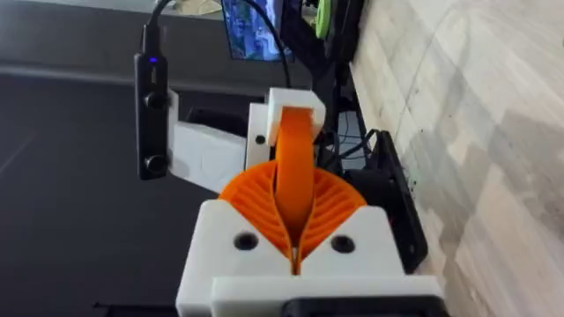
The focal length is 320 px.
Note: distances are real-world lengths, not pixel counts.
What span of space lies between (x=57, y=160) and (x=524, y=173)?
3.02m

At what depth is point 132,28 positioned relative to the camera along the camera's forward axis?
287.4 centimetres

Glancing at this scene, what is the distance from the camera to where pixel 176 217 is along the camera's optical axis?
227.9 centimetres

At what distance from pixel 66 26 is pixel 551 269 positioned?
356.4cm

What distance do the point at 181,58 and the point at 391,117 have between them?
10.182 ft

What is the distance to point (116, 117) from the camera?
2.90m

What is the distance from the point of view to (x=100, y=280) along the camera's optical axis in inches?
76.56

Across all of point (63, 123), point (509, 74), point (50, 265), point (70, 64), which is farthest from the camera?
point (70, 64)

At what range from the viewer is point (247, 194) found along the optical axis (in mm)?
170

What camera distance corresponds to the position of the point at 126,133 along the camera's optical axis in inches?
109.43

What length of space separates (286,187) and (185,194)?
2.39 m

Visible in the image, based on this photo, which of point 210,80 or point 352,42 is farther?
point 210,80

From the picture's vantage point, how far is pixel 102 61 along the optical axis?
3.05 meters

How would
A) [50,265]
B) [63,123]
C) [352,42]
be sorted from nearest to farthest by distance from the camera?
1. [352,42]
2. [50,265]
3. [63,123]

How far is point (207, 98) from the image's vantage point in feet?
10.87

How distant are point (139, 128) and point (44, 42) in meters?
3.45

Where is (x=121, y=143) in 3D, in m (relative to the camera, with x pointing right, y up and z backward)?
(-1.383, 0.087, -2.706)

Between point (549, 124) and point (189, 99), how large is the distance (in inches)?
129.82

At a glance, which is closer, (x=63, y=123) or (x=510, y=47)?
(x=510, y=47)

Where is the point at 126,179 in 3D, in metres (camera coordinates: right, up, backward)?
(-1.220, -0.198, -2.465)

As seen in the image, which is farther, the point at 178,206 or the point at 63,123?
the point at 63,123

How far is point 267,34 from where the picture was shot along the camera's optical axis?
160.1 centimetres

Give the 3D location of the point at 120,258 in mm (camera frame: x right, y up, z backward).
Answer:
(-1052, -669, -2045)
